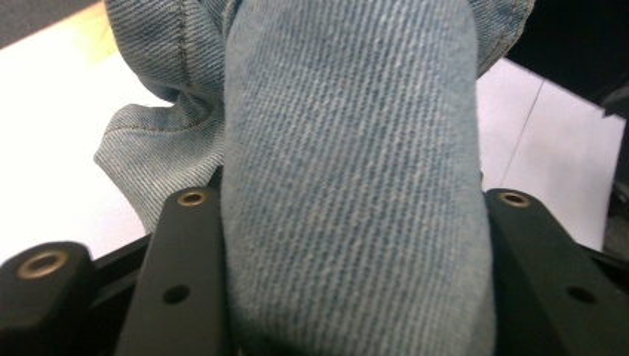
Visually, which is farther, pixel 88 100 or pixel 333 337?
pixel 88 100

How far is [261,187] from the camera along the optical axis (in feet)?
0.209

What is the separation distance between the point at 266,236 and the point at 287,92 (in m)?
0.029

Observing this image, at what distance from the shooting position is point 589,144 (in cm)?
37.1

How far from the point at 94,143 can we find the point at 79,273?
259 millimetres

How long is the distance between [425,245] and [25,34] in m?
0.421

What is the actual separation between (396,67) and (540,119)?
0.408 metres

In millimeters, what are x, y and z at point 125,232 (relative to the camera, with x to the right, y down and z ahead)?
(-143, 41, 242)

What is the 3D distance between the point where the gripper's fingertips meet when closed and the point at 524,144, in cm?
33.9

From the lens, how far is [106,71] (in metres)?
0.310

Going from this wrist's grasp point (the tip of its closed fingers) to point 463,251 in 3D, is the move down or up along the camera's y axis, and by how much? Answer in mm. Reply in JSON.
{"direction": "down", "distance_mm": 19}

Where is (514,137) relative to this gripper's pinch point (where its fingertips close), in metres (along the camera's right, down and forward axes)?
(0.219, -0.041, 0.251)

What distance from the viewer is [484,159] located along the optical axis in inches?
13.22

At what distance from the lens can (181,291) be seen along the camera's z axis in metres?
0.058

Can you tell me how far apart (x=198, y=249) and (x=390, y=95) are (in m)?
0.050

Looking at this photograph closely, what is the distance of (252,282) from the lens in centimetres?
6.1

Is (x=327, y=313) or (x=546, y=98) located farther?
(x=546, y=98)

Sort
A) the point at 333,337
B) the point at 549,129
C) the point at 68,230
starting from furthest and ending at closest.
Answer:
the point at 549,129 > the point at 68,230 > the point at 333,337

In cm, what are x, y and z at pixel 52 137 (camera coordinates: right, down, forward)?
(-21.9, -3.4, 26.7)

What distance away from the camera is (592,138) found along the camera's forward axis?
0.376 metres

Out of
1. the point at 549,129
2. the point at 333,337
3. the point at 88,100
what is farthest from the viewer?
the point at 549,129

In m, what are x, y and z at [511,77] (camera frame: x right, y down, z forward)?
(0.250, -0.128, 0.407)

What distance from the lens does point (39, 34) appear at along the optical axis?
0.315 meters

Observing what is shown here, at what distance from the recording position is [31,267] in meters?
0.062

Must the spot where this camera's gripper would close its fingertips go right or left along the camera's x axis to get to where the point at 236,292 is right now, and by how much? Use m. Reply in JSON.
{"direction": "left", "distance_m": 0.020}

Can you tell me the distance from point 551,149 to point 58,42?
0.530m

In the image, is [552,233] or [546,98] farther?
[546,98]
